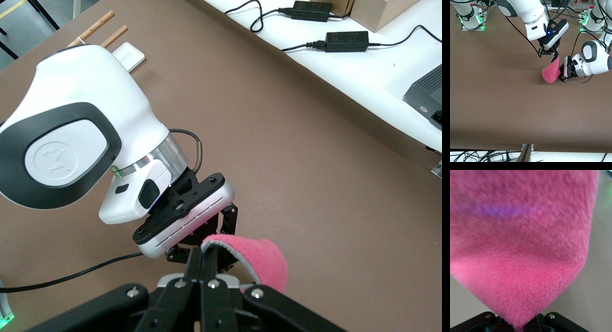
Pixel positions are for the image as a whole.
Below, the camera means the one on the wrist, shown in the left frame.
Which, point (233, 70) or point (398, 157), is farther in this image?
point (233, 70)

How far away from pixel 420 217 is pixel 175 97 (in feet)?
2.155

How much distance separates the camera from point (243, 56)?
0.790 m

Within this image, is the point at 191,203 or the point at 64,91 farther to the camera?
the point at 191,203

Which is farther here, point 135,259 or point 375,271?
point 135,259

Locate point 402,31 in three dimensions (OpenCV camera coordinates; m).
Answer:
(0.500, -0.378, 0.738)

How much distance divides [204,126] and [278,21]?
431 millimetres

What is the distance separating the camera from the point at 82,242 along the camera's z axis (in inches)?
25.04

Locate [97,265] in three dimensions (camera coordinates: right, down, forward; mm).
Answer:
(-287, 224, 606)

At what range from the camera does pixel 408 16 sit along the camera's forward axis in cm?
75.6

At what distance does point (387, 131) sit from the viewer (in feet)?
2.051

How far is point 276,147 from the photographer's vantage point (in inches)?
25.78

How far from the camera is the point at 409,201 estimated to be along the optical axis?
55.5 cm

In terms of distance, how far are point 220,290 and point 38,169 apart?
0.191 metres

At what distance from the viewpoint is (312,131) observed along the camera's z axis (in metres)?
0.656

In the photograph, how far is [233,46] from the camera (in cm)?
81.2

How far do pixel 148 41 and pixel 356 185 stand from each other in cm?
76.8

